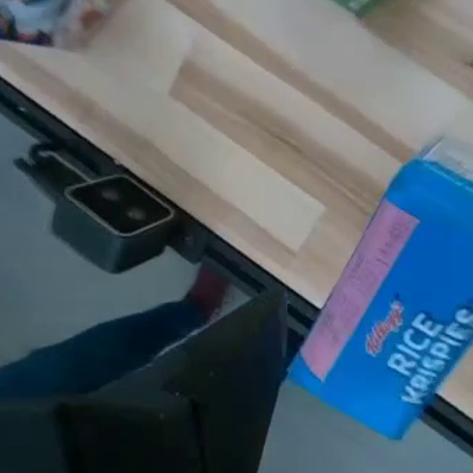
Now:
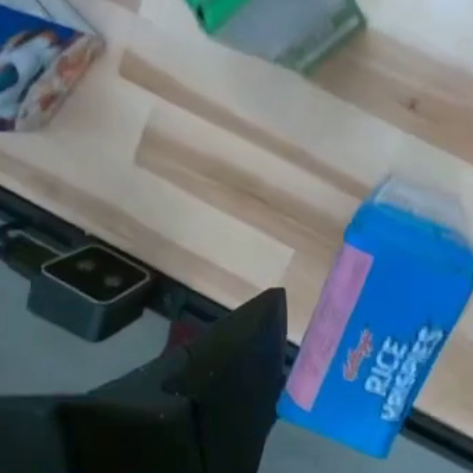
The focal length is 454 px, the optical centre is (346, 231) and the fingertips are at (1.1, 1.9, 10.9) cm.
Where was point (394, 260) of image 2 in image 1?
[440, 227]
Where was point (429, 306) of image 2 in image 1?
[471, 284]
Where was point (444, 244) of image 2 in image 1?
out of view
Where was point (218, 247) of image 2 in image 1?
[245, 193]
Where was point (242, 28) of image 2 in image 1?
out of view
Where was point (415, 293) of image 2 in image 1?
[457, 269]
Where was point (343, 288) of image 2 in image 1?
[377, 252]
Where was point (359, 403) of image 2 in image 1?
[379, 381]
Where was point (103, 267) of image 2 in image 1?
[128, 198]
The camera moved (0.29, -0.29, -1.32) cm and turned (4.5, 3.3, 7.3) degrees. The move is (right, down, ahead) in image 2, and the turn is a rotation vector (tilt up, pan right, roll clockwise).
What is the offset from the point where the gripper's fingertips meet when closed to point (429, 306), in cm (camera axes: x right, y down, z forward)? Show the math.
Same point in image 1: (471, 284)
Lens distortion: small
Corrected for the turn = (471, 284) rotated by (-4.5, -3.3, -7.3) degrees = (452, 305)
Parallax in x = 452 - 429 = 23 px
Pixels from centre = 452 - 346 = 106 px
Depth = (focal length × move right - pixels from centre × move ahead) / parallax = (454 × 0.29 - 106 × (-1.32)) / 23 = (131.66 - (-139.92)) / 23 = 271.58 / 23 = 11.8 cm
Right of the camera = (x - centre x) × depth / focal length = (429 - 346) × 11.8 / 454 = 2.2 cm
Down from the camera = (y - centre y) × depth / focal length = (306 - 231) × 11.8 / 454 = 1.9 cm
Offset = (right, down, depth) - fingertips = (2.2, 1.9, 11.8) - (1.1, 1.9, 10.9) = (1.1, 0.0, 0.9) cm
Between the fingers? maybe
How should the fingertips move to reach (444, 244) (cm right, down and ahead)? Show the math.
Same point in image 1: out of view, so can't triangulate
Depth ≈ 12.9 cm
Right of the camera = (x - centre x) × depth / focal length = (444 - 346) × 12.9 / 454 = 2.8 cm
Down from the camera = (y - centre y) × depth / focal length = (244 - 231) × 12.9 / 454 = 0.4 cm
Offset = (right, down, depth) - fingertips = (2.8, 0.4, 12.9) - (1.1, 1.9, 10.9) = (1.7, -1.5, 2.0) cm
Between the fingers? no
